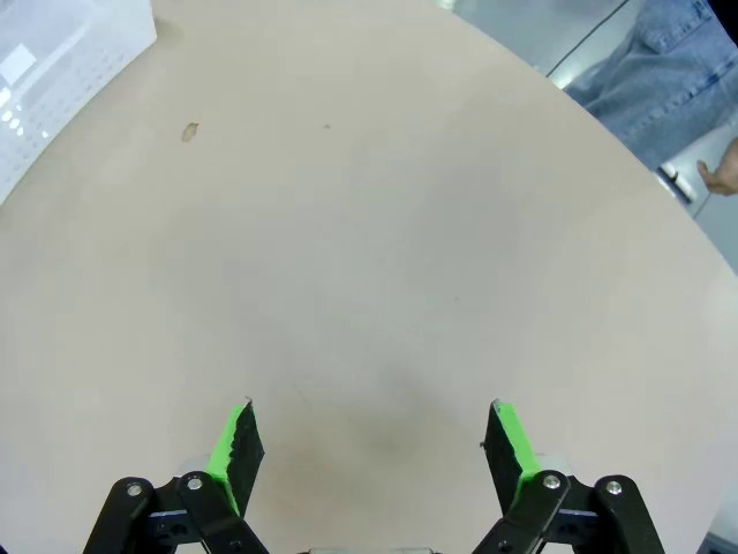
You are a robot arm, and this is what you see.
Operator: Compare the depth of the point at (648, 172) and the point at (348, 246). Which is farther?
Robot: the point at (648, 172)
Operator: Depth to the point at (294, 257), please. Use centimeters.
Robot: approximately 26.0 centimeters
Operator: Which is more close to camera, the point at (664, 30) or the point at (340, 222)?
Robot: the point at (340, 222)
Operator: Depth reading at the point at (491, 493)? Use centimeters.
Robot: approximately 25.3 centimeters
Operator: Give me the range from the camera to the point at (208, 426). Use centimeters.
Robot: approximately 23.5 centimeters
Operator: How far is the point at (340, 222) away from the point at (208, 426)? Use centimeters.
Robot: approximately 15.4 centimeters
